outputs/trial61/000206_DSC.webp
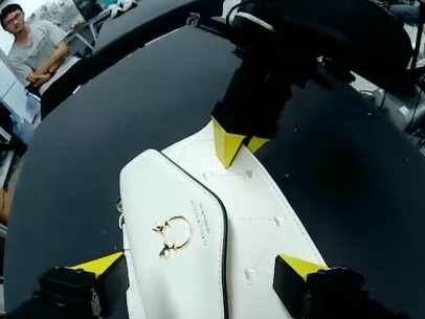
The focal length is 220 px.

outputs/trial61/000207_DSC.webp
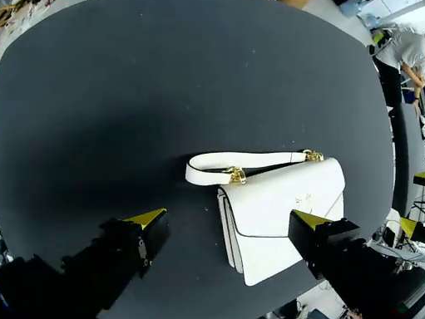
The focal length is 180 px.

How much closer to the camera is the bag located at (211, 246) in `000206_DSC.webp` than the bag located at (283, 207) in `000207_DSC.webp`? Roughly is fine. 0.05 meters
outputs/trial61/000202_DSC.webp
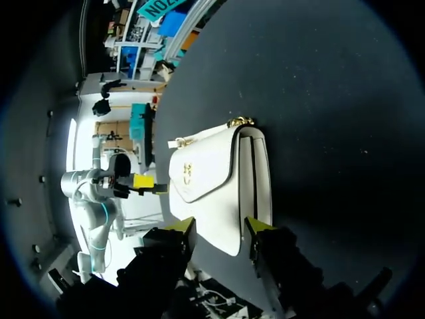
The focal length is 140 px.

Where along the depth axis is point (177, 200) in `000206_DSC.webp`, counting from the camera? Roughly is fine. Approx. 0.18 meters
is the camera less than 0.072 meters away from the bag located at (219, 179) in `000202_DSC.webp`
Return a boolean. False
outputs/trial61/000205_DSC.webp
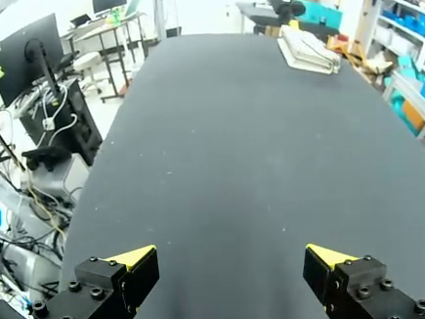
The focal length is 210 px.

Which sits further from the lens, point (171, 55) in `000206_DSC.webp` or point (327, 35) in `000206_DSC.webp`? Point (171, 55) in `000206_DSC.webp`
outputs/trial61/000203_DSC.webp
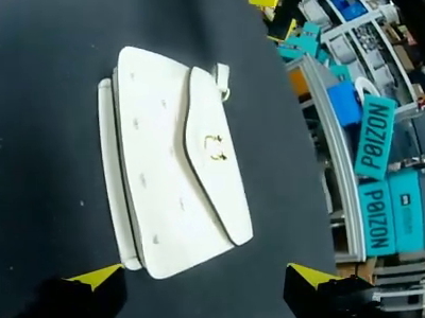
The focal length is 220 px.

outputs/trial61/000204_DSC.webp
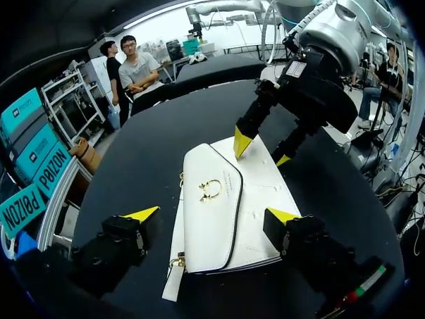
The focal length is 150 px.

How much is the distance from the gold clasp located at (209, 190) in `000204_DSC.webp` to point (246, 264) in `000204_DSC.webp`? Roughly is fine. Approx. 0.10 meters
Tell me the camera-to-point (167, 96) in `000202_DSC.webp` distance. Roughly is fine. Approx. 0.51 meters
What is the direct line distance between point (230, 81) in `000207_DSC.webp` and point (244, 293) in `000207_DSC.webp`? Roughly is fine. Approx. 0.36 meters
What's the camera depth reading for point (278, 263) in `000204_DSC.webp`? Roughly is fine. Approx. 0.15 meters
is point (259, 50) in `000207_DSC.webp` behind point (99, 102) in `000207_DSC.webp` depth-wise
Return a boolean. True
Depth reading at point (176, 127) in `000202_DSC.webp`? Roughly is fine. Approx. 0.39 meters
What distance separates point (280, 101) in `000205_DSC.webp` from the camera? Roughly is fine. Approx. 0.38 meters
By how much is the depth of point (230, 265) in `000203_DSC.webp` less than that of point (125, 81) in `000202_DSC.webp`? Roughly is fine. 2.10 meters
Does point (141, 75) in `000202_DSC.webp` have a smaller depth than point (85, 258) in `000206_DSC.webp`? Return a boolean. False
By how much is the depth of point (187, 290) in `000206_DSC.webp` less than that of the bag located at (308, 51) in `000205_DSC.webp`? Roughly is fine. 0.36 meters
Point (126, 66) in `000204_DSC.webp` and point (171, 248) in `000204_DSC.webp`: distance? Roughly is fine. Approx. 1.84 meters
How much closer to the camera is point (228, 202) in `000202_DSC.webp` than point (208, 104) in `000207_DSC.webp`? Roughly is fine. 0.11 meters
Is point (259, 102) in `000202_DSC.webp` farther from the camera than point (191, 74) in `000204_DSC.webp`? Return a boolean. False
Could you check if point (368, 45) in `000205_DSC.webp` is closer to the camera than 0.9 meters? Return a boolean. False
